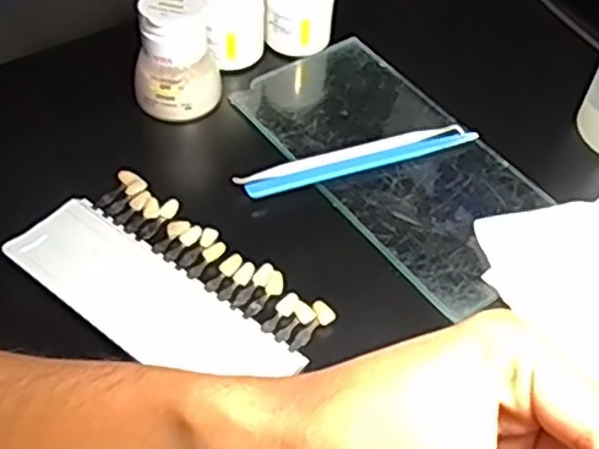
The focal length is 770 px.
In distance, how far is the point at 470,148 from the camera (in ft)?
1.463

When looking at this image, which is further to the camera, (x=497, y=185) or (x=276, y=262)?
(x=497, y=185)

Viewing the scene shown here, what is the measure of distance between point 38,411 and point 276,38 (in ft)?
0.995

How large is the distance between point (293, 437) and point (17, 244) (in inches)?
8.65

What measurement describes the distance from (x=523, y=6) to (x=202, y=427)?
45.7 cm

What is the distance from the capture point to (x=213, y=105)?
45.5 cm

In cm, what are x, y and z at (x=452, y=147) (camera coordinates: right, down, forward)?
(8.9, -4.5, 44.5)

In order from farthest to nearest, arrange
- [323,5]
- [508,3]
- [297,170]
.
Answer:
[508,3], [323,5], [297,170]

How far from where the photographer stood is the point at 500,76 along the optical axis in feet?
1.955

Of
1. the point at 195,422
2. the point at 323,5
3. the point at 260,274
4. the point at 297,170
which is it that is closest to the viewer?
the point at 195,422

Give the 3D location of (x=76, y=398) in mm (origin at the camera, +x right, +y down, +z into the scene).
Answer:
(-70, 55, 247)

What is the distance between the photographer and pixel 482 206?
41.9 cm

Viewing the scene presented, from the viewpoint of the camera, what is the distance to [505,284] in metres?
0.384

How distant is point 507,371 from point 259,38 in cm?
31.6

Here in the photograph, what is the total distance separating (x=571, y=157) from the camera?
1.599ft

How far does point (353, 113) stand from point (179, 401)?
0.265 metres

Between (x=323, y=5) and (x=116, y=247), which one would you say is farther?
(x=323, y=5)

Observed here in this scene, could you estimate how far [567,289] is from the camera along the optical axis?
38.4cm

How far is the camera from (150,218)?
15.84 inches

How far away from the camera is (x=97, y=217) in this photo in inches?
15.77

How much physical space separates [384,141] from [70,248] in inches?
7.06

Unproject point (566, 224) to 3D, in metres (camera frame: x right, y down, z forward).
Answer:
(0.140, 0.000, 0.401)

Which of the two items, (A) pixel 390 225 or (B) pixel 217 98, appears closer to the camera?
(A) pixel 390 225
